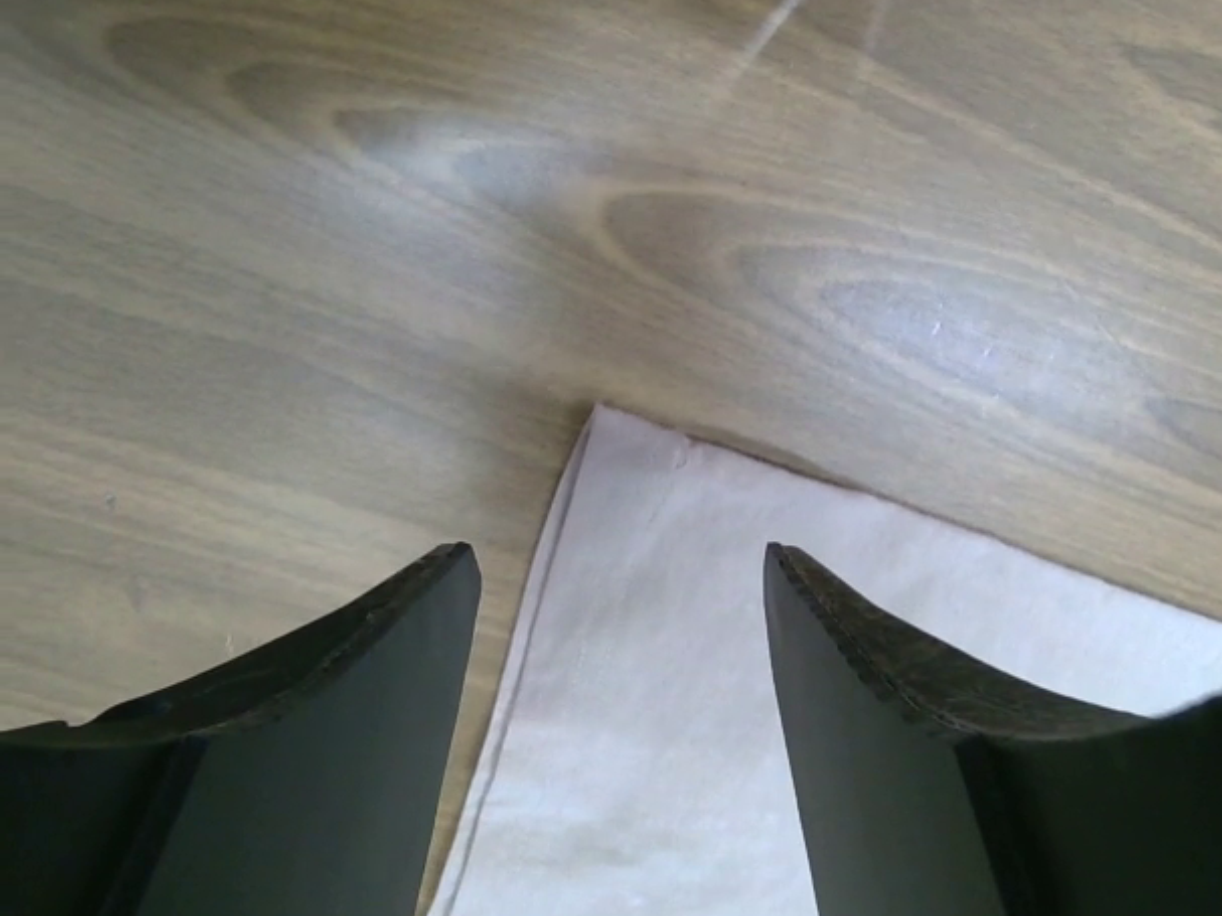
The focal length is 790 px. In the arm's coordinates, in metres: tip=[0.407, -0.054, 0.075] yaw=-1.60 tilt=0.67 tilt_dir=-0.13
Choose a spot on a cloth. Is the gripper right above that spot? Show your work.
Cloth: pixel (633, 804)
Going straight down, the gripper lands at: (610, 490)
Offset right in the picture ≈ 0.005 m
Offset up in the picture ≈ -0.097 m
Picture right, in the arm's axes = (cos(yaw), sin(yaw)) = (cos(-1.60), sin(-1.60)) = (-0.029, -1.000)
Picture up, in the arm's axes = (-sin(yaw), cos(yaw)) = (1.000, -0.029)
Move = offset right × picture right + offset up × picture up = 0.005 × (-0.029, -1.000) + (-0.097) × (1.000, -0.029) = (-0.097, -0.002) m
Goal = tip + move = (0.407, -0.054) + (-0.097, -0.002) = (0.310, -0.056) m
Length of the move = √((-0.097)² + (-0.002)²) = 0.097 m
Lined up (within 0.02 m)? 0.097 ≥ 0.02, so no
